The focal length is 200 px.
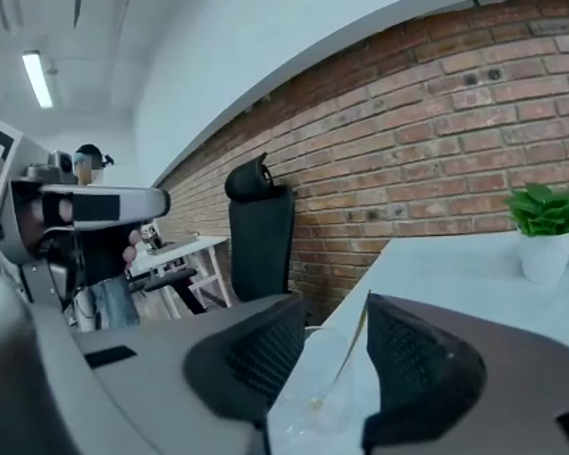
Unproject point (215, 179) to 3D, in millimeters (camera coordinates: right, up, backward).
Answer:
(-478, 312, -1367)

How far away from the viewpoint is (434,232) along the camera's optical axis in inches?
19.63

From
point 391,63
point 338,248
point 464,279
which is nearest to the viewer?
point 464,279

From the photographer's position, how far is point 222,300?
6.422 ft

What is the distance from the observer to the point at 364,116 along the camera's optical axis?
54.5 centimetres

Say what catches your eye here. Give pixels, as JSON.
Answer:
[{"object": "faint clear cup", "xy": [312, 418]}, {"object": "spoon", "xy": [360, 326]}]

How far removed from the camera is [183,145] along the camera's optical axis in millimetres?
1337

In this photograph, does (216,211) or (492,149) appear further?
(216,211)

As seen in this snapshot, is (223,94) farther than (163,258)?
No

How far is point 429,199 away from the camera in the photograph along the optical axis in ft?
1.585

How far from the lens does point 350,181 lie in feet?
2.152

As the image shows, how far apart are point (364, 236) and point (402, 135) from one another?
374mm

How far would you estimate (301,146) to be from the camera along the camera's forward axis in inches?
30.28

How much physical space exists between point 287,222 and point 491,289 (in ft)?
1.888

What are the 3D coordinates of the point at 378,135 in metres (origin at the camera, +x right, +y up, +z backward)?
(0.287, 0.285, -0.534)

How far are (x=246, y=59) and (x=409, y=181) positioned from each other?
2.655 feet

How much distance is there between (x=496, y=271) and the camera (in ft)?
0.849

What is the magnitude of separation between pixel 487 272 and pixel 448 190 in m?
0.269
